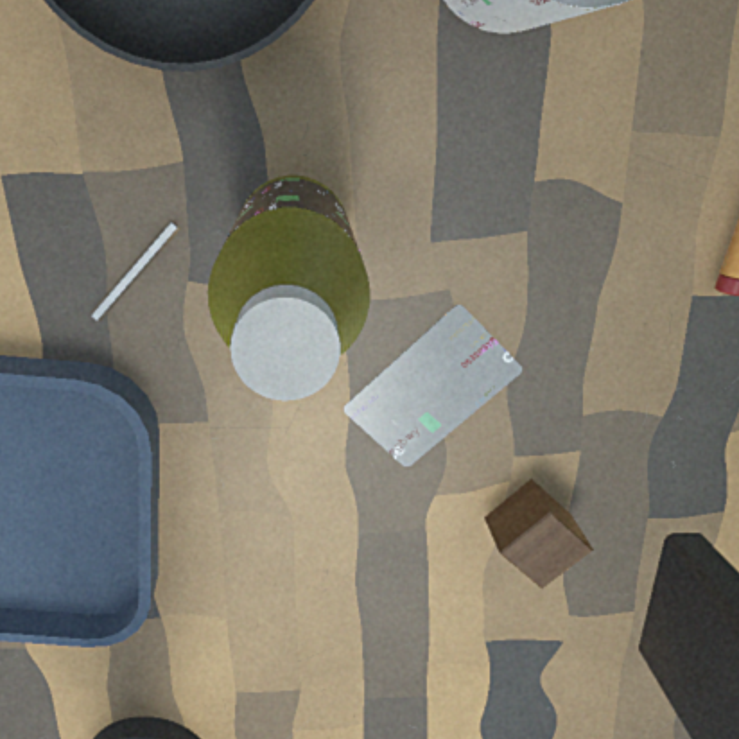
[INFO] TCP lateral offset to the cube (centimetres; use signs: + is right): 12.6
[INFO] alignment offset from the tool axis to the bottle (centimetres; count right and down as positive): [-0.6, -1.0]
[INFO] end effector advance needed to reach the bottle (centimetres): 9.9
